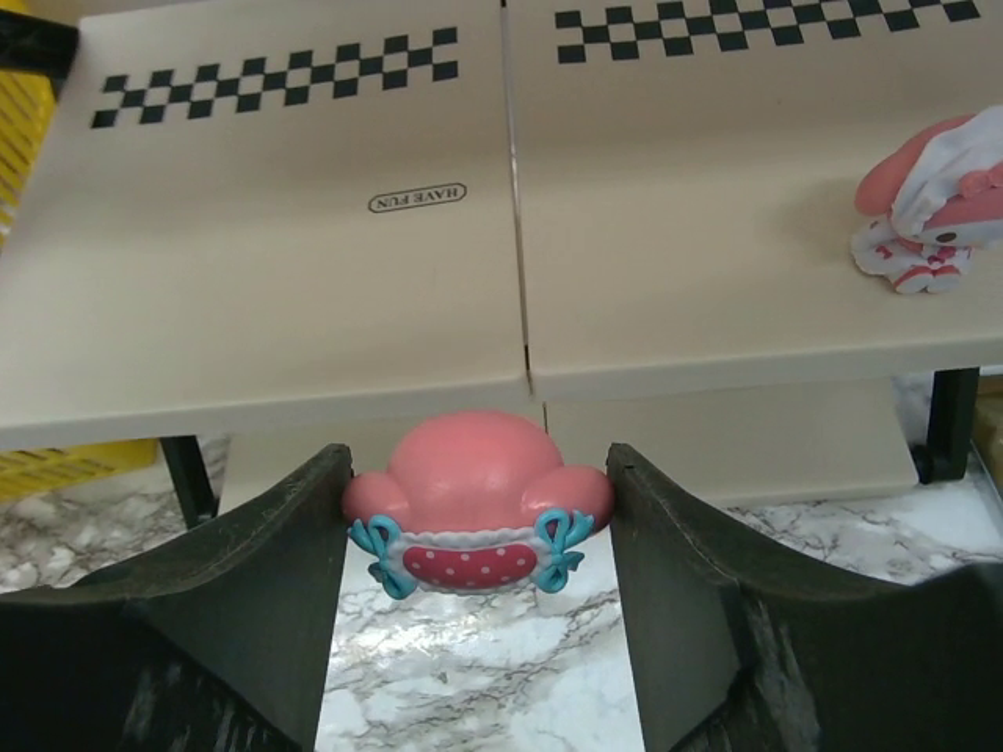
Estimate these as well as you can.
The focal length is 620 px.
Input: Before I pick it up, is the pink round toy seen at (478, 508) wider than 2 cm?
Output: yep
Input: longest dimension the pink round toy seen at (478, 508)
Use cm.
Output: 5.8
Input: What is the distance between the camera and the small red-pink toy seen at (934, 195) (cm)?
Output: 17.4
